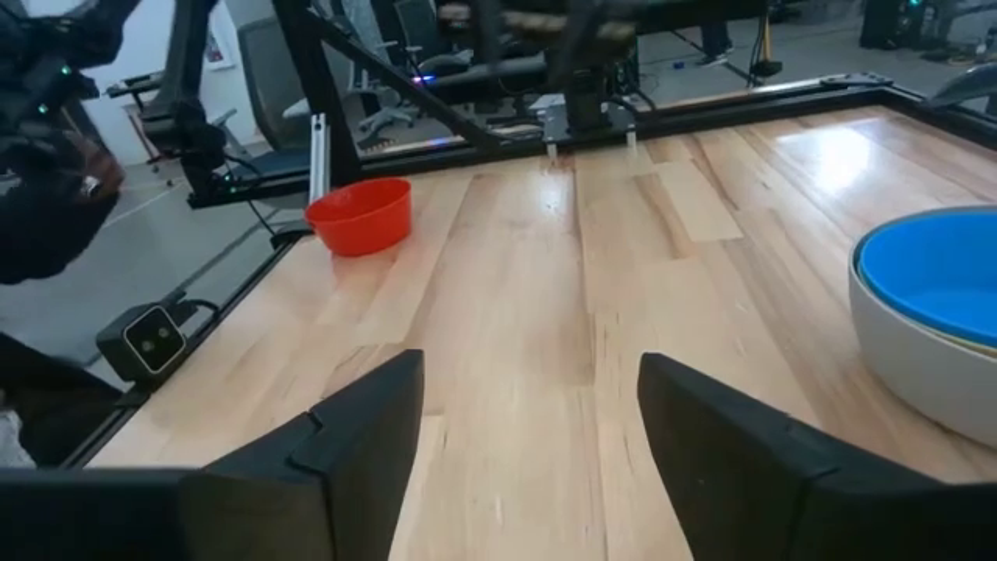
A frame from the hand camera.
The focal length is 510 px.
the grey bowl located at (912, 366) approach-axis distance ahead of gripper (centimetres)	11
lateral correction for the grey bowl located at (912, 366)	right
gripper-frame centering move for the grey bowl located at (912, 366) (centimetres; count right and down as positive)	(18, 6)
